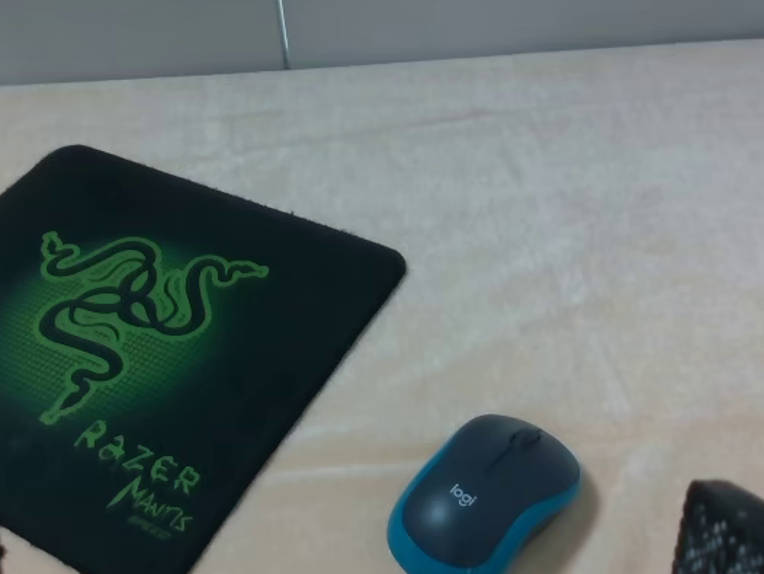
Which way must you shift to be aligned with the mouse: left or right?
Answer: right
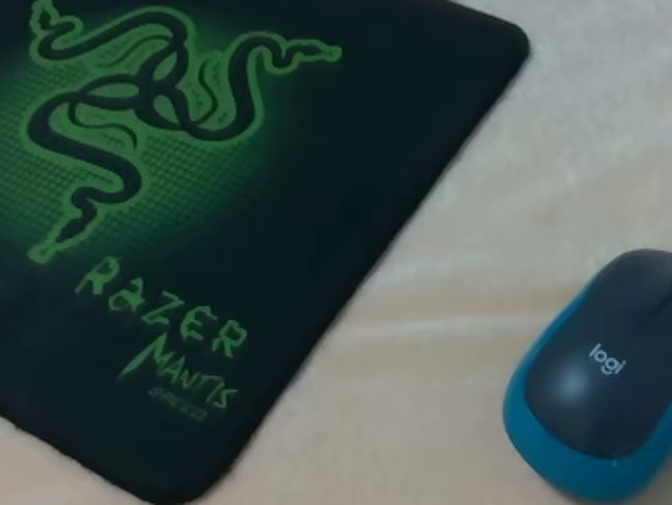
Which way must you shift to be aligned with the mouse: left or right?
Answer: right
